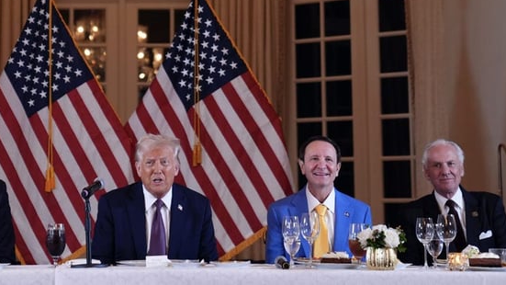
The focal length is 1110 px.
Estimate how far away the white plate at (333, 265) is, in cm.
418.8
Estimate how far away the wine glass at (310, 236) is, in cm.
436.3
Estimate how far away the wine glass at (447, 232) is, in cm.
433.2
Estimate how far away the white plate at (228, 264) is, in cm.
436.3
